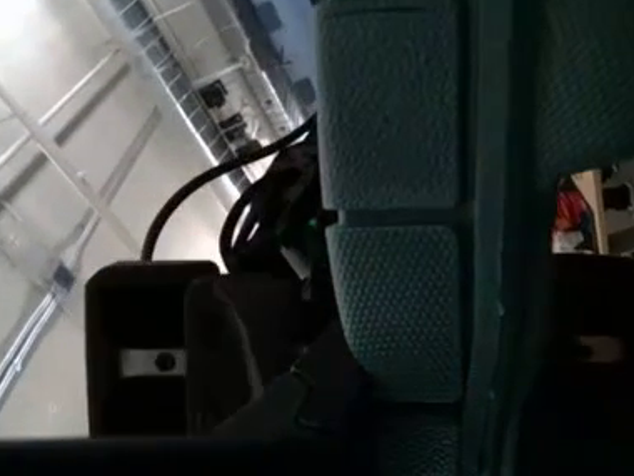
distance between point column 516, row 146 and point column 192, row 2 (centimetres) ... 439.4
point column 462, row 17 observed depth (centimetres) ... 6.7
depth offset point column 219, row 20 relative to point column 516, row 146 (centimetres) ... 408.4
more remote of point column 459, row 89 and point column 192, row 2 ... point column 192, row 2
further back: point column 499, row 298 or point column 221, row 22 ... point column 221, row 22
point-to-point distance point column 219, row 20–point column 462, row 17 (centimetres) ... 445.0
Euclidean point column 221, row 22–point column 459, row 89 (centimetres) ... 444.7
